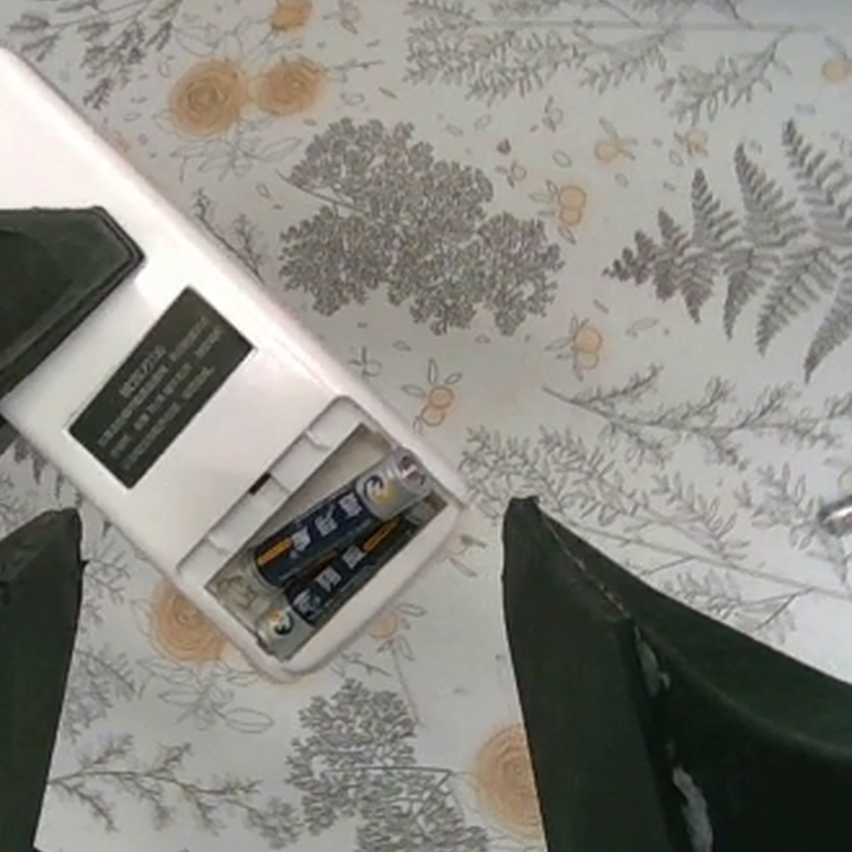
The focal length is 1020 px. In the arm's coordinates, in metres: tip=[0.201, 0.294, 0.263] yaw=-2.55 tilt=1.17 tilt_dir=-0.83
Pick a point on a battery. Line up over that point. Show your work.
Battery: at (393, 484)
Where the gripper would land: (371, 566)
Gap right in the picture ≈ 0.006 m
Gap up in the picture ≈ 0.014 m
Picture right, in the arm's axes = (cos(yaw), sin(yaw)) = (cos(-2.55), sin(-2.55)) = (-0.830, -0.558)
Picture up, in the arm's axes = (-sin(yaw), cos(yaw)) = (0.558, -0.830)
Move = gap right × picture right + gap up × picture up = 0.006 × (-0.830, -0.558) + 0.014 × (0.558, -0.830) = (0.003, -0.015) m
Target = tip + move = (0.201, 0.294) + (0.003, -0.015) = (0.204, 0.279) m
Distance to move = √(0.003² + (-0.015)²) = 0.015 m
Lined up already (within 0.02 m)? 0.015 < 0.02, so yes
